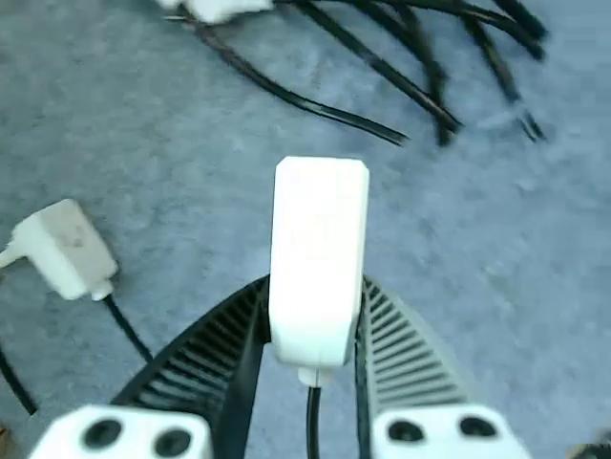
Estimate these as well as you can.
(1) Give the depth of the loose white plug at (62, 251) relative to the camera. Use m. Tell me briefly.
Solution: 0.236 metres.
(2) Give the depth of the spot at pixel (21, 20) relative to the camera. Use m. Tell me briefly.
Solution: 0.240 metres.
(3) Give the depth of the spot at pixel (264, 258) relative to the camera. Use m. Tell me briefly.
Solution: 0.250 metres.
